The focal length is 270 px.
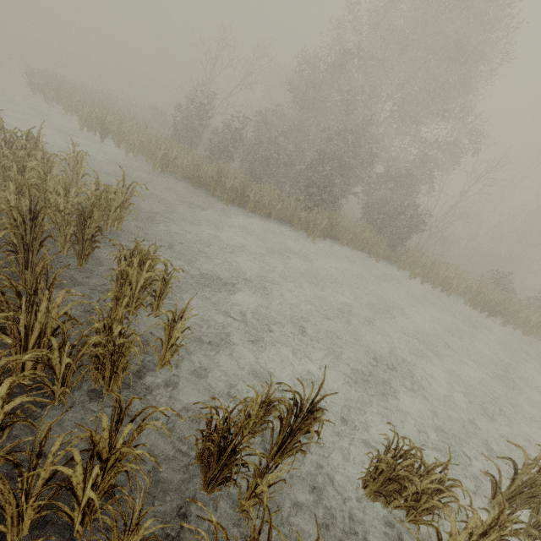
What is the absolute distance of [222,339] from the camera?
6168mm

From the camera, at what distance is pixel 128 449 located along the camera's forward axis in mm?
2299

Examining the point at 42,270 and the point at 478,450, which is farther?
the point at 478,450

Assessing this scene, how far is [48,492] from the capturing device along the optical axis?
9.66 feet

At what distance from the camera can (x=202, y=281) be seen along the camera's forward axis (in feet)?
25.9

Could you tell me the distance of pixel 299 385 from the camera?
5.89m

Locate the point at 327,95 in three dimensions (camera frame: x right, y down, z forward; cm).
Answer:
(413, -1264, 1959)

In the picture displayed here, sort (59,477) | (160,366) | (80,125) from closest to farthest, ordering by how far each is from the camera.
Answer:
(59,477) < (160,366) < (80,125)

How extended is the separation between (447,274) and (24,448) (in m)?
20.5

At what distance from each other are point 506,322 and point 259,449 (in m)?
19.4

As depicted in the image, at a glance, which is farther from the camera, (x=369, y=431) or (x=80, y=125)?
(x=80, y=125)

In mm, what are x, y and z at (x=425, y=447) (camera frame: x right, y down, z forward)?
(3329, 3800, 5805)

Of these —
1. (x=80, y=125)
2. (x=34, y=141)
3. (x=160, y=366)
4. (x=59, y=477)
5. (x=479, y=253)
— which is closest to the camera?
(x=59, y=477)

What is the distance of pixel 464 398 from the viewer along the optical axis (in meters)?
8.14

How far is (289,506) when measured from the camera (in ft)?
12.4

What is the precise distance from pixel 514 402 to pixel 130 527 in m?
11.8

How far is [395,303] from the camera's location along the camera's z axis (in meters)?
13.1

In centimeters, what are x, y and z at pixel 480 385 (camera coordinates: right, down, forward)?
(721, 393, 929)

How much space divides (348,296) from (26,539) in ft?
35.3

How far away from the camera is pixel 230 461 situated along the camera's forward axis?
321cm

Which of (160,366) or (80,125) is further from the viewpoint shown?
(80,125)

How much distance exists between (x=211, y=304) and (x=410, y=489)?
531 cm
